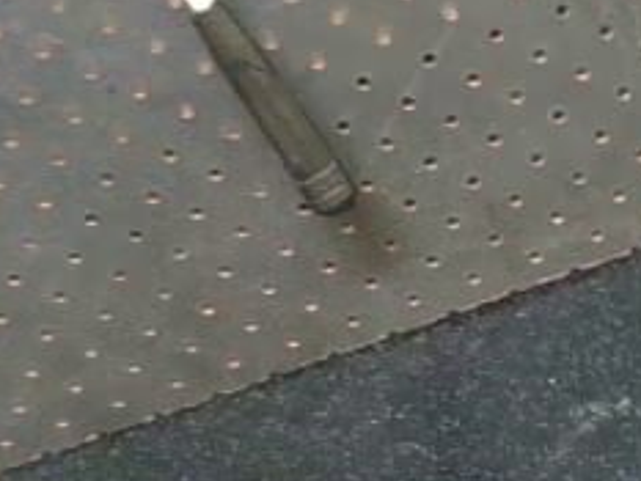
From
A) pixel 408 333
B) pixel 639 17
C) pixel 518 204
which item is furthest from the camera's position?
pixel 408 333

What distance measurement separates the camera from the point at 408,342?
0.366 meters

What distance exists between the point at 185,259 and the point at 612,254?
16.9 cm

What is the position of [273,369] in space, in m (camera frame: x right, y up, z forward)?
(-0.018, -0.053, 0.380)

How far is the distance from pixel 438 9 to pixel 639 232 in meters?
0.120

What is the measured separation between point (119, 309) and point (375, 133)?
0.413ft

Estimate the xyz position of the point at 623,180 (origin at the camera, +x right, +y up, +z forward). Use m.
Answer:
(0.118, 0.023, 0.340)

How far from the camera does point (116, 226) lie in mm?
358

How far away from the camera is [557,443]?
11.58 inches

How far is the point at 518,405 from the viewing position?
0.314 meters

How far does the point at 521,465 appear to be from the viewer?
0.293 m

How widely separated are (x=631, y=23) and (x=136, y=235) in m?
0.205

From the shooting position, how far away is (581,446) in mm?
289

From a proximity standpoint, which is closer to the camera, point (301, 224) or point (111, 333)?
point (301, 224)

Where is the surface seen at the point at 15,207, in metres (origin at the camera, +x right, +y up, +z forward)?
(-0.115, 0.013, 0.357)

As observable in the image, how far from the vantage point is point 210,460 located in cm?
35.9

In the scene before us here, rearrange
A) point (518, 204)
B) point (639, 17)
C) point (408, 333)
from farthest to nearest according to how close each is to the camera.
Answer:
point (408, 333) > point (518, 204) > point (639, 17)

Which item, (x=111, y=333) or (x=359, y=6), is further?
(x=111, y=333)

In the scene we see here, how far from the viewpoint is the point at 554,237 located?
1.150ft

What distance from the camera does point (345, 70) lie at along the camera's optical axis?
329 millimetres

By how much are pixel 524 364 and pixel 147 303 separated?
15.1 centimetres
